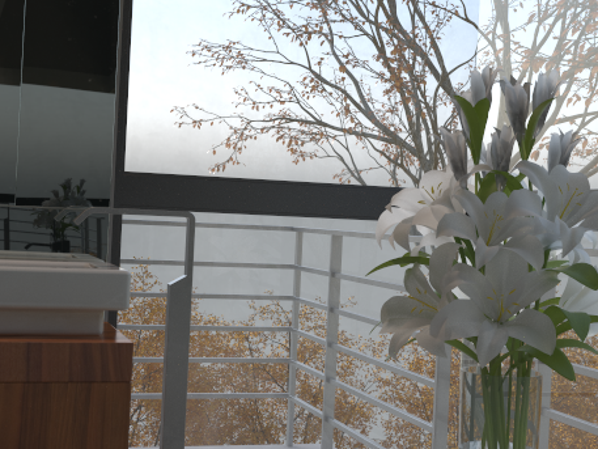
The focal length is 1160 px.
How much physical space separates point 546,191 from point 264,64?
3.83 meters

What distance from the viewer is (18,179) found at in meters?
2.85

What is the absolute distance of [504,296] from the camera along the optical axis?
1898 mm

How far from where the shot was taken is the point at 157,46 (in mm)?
5307

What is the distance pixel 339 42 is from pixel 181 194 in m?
3.04

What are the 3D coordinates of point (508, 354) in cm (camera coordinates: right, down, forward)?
(34, 21, 188)

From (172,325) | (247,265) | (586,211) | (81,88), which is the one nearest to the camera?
(586,211)

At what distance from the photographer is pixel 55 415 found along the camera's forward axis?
2432mm

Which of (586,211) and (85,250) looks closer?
(586,211)

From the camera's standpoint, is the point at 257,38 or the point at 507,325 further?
the point at 257,38

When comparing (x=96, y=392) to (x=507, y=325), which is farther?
(x=96, y=392)

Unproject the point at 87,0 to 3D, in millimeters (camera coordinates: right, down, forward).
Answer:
(-521, -552, 2890)

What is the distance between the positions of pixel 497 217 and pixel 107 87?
52.7 inches

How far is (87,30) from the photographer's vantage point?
2892 millimetres

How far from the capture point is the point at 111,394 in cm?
246

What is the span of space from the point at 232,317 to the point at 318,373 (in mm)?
3284

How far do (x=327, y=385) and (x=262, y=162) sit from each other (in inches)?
147

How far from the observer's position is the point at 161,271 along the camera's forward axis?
17.6ft

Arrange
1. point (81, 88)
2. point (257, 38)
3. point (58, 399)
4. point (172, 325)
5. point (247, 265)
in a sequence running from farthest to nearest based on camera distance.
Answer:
point (247, 265) → point (257, 38) → point (81, 88) → point (172, 325) → point (58, 399)

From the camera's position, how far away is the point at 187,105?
5.49 meters

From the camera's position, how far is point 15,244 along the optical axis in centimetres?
286

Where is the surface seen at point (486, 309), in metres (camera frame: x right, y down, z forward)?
(0.31, 0.14, 1.90)

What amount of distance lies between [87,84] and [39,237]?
1.29ft
